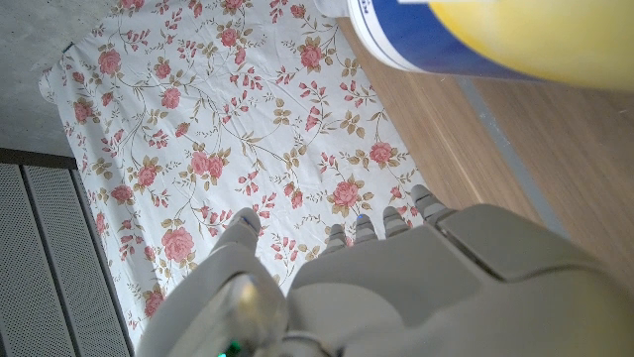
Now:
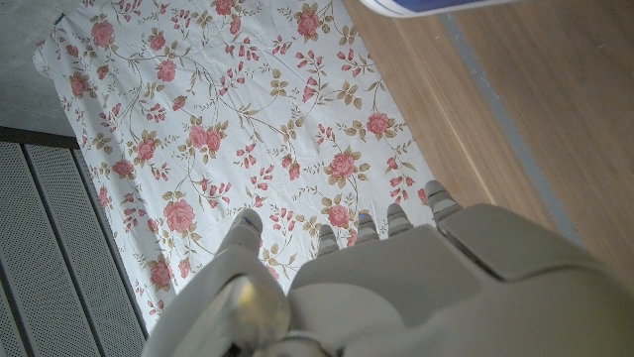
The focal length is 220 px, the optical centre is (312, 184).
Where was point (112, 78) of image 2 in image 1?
[116, 105]
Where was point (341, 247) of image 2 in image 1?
hidden
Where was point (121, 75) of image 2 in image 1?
[125, 102]
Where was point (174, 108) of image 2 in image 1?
[177, 135]
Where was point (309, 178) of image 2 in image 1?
[312, 206]
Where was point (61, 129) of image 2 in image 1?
[62, 150]
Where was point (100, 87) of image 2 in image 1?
[104, 113]
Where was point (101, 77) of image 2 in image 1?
[105, 104]
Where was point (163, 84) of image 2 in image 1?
[167, 111]
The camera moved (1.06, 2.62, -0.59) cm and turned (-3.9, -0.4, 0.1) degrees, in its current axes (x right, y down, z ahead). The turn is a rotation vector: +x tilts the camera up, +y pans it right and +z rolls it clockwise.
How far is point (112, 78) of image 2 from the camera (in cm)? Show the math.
Match in image 1: (116, 105)
Lens distortion: small, but non-square pixels can throw off triangulation
Estimated depth ≈ 66.1 cm
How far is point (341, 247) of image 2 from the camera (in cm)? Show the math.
Match in image 1: hidden, so can't triangulate
Estimated depth ≈ 51.5 cm
